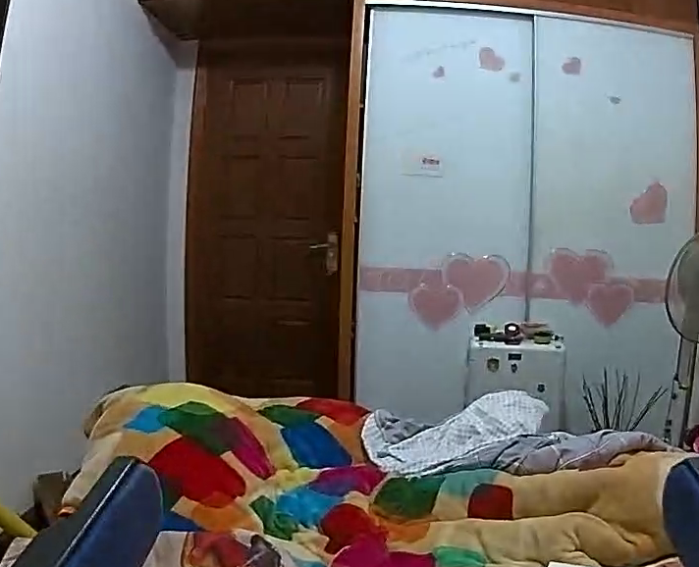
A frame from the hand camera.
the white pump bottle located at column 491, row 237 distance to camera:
White pump bottle not found
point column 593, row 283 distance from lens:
2.37 m
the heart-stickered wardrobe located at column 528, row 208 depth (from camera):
2.39 m
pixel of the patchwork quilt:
column 314, row 476
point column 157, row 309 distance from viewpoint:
3.01 m
